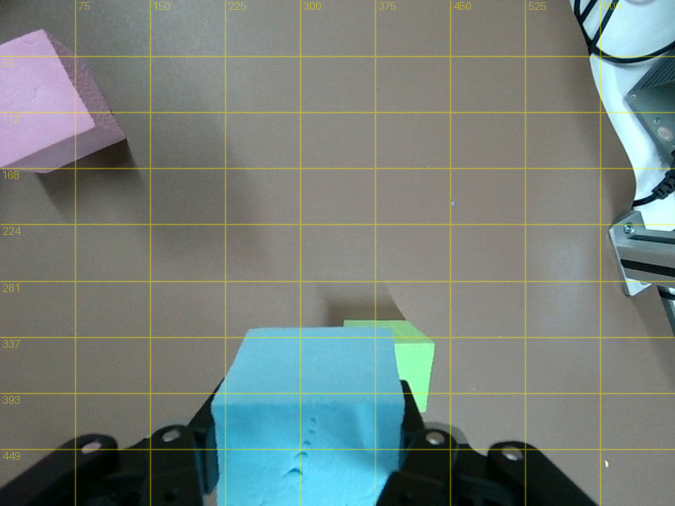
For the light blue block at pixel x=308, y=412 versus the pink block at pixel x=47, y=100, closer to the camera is the light blue block.
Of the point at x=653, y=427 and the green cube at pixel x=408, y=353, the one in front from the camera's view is the green cube at pixel x=408, y=353.
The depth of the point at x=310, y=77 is 32.9 cm.
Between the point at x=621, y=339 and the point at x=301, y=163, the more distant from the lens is the point at x=621, y=339.
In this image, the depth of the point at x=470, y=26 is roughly 35.1 cm.
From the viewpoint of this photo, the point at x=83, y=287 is 31.5 cm away.
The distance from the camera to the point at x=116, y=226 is 31.4 cm.
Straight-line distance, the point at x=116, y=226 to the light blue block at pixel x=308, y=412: 26.3 cm.
